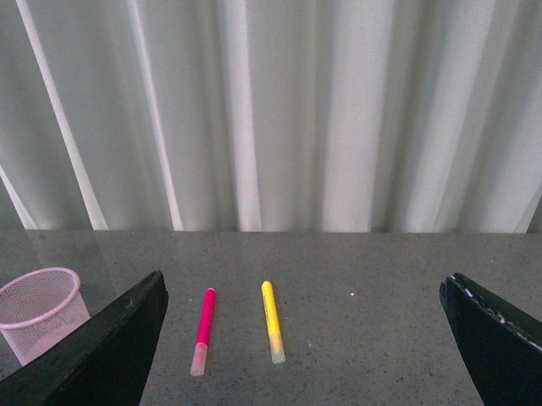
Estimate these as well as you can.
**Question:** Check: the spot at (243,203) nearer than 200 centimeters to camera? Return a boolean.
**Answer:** true

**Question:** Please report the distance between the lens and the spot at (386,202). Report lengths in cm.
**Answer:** 66.3 centimeters

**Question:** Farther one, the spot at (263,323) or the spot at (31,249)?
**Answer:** the spot at (31,249)

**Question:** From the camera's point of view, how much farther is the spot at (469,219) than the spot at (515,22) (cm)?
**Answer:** 18.4 centimeters

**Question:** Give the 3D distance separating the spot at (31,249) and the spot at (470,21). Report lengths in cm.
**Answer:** 79.3 centimeters

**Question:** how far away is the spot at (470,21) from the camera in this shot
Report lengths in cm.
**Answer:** 44.9 centimeters

